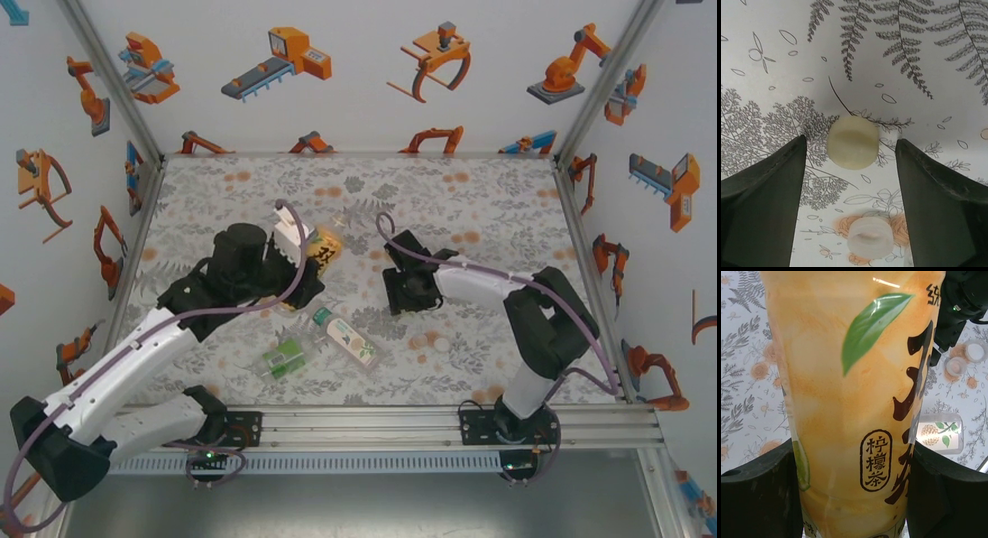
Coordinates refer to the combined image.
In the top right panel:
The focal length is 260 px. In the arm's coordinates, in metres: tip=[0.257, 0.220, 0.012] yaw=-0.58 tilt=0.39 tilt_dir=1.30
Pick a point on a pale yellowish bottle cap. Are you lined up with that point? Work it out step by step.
Pale yellowish bottle cap: at (853, 142)
Spot straight below the gripper: (850, 142)
Offset right in the picture ~ 0.003 m
Offset up in the picture ~ 0.007 m
Picture right, in the arm's axes = (cos(yaw), sin(yaw)) = (cos(-0.58), sin(-0.58)) = (0.836, -0.548)
Picture up, in the arm's axes = (-sin(yaw), cos(yaw)) = (0.548, 0.836)
Move = offset right * picture right + offset up * picture up = 0.003 * (0.836, -0.548) + 0.007 * (0.548, 0.836) = (0.006, 0.004) m
Target = tip + move = (0.257, 0.220) + (0.006, 0.004) = (0.263, 0.224) m
Distance to move = sqrt(0.006**2 + 0.004**2) = 0.007 m
Lined up (within 0.02 m)? 0.007 < 0.02, so yes
